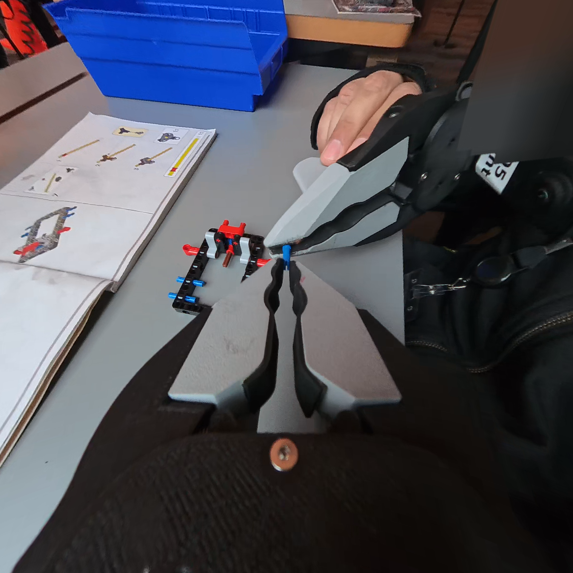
What distance separates the blue plastic bin at pixel (x=173, y=52) from the camera?
Answer:
33.5 cm.
Estimate the extra distance from the camera to point (x=88, y=242) compared with point (x=301, y=210).
Answer:
8.6 cm.
Less than 32 cm from the camera: is that where point (x=292, y=76) is? Answer yes or no.
Answer:
No.
The open instruction booklet at pixel (x=93, y=198) closer than point (x=246, y=33)? Answer yes or no.
Answer:
Yes.
Give me the depth of point (x=230, y=456).
Answer:
5.0 cm.
How far does the camera sit from point (x=207, y=362)?
Answer:
7.4 cm.
